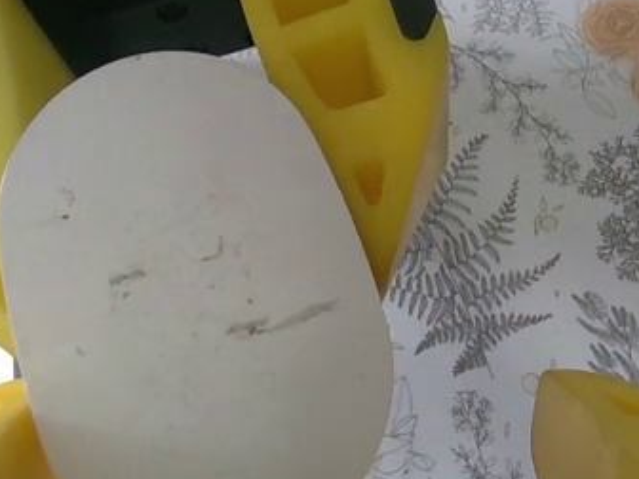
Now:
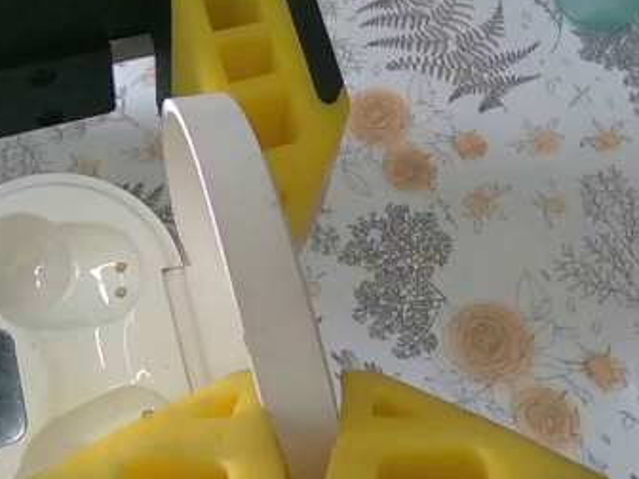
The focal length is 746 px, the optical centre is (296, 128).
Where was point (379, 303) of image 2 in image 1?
[629, 240]
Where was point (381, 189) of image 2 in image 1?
[629, 109]
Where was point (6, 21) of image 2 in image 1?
out of view
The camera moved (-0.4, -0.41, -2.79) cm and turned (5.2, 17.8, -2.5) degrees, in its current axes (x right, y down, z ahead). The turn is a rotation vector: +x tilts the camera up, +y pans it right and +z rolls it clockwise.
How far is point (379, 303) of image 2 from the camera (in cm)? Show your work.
Same point in image 1: (629, 240)
Lens distortion: small
Corrected for the turn = (629, 240) rotated by (-5.2, -17.8, 2.5) degrees = (375, 307)
Parallax in x = 375 − 379 = -4 px, too small to triangulate
Depth ≈ 37.9 cm
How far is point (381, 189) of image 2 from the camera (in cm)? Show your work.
Same point in image 1: (629, 109)
Lens distortion: small
Corrected for the turn = (629, 109) rotated by (-5.2, -17.8, 2.5) degrees = (377, 185)
Parallax in x = 377 − 381 = -4 px, too small to triangulate
Depth ≈ 41.8 cm
